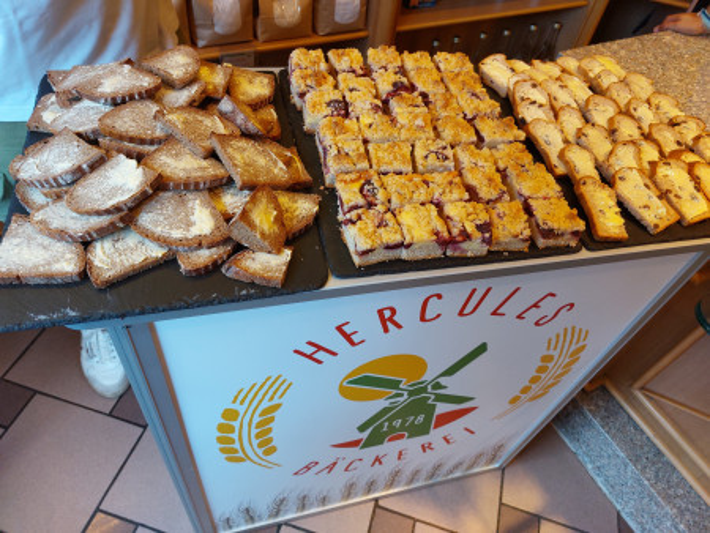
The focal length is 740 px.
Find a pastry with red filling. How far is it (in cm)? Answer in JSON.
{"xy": [371, 237], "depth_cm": 83.8}
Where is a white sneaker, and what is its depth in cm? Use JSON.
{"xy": [103, 363], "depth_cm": 140.4}
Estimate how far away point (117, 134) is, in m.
0.872
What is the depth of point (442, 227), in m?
0.865
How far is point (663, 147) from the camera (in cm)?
105.9
